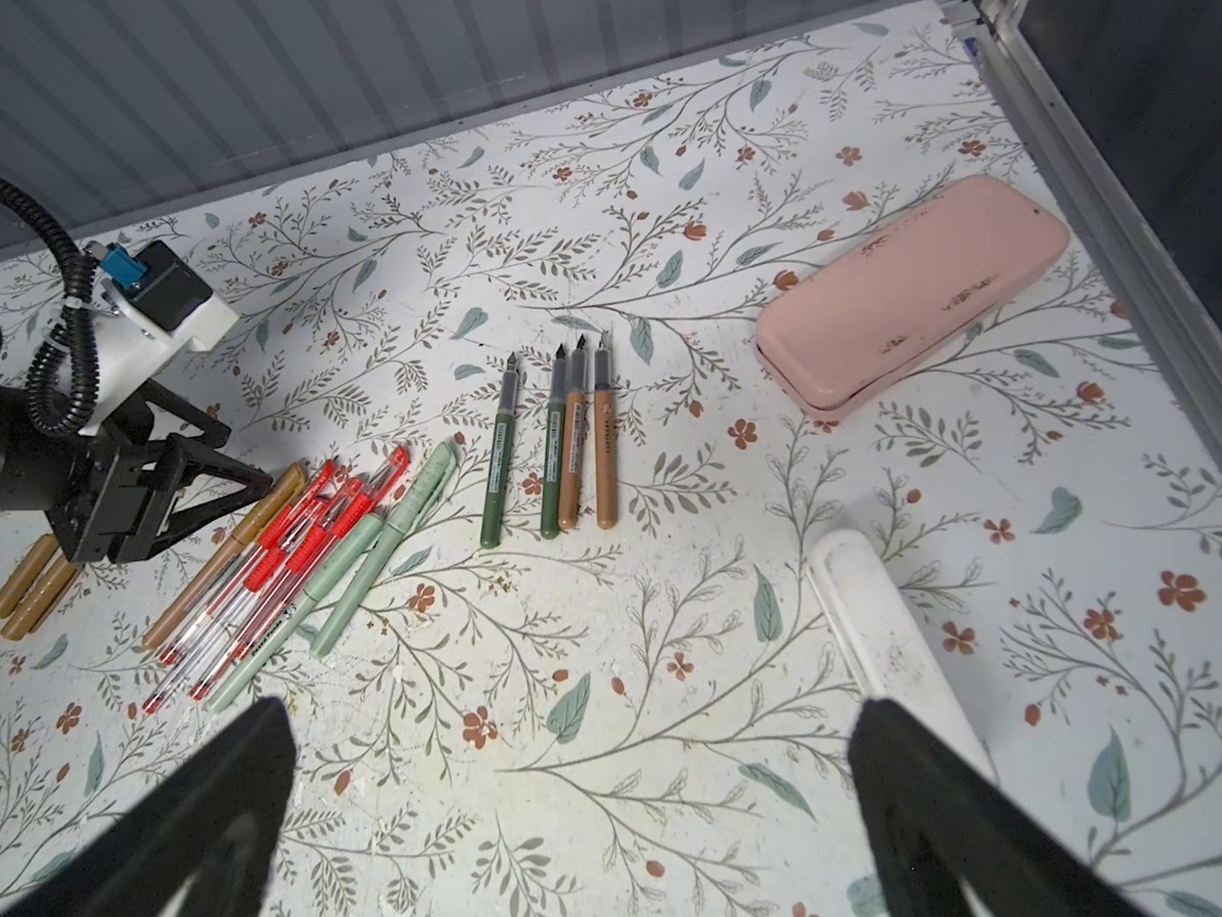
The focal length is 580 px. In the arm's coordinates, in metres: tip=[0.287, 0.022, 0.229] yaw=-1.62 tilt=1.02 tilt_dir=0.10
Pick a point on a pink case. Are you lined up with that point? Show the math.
Pink case: at (910, 299)
Where the gripper would land if lowered vertically: (689, 763)
Offset right in the image ≈ 0.139 m
Offset up in the image ≈ 0.205 m
Image right, in the arm's axes = (cos(yaw), sin(yaw)) = (cos(-1.62), sin(-1.62)) = (-0.049, -0.999)
Image up, in the arm's axes = (-sin(yaw), cos(yaw)) = (0.999, -0.049)
Move = offset right × image right + offset up × image up = 0.139 × (-0.049, -0.999) + 0.205 × (0.999, -0.049) = (0.198, -0.149) m
Target = tip + move = (0.287, 0.022) + (0.198, -0.149) = (0.485, -0.127) m
Distance to move = √(0.198² + (-0.149)²) = 0.248 m
Lined up (within 0.02 m)? 0.248 ≥ 0.02, so no
